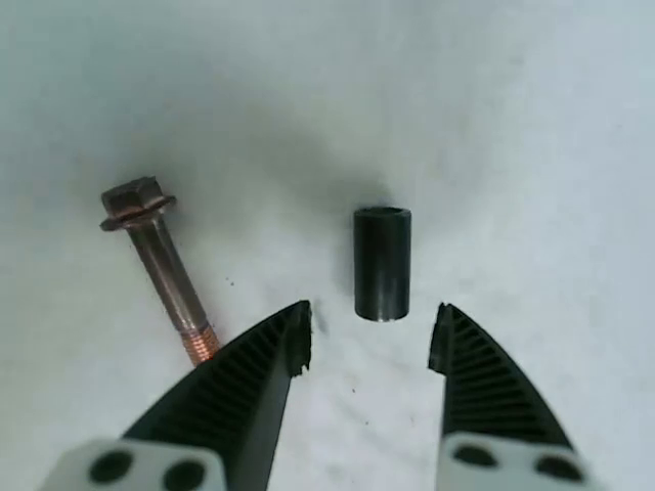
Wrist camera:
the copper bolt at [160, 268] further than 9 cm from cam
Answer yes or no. Yes
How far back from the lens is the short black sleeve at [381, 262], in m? Approximately 0.135 m
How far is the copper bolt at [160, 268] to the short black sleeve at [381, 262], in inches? Approximately 2.4 in
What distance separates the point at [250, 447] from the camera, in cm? Approximately 8.5 cm
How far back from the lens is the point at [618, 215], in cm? Approximately 17.1 cm
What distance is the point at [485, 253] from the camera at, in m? Approximately 0.160 m
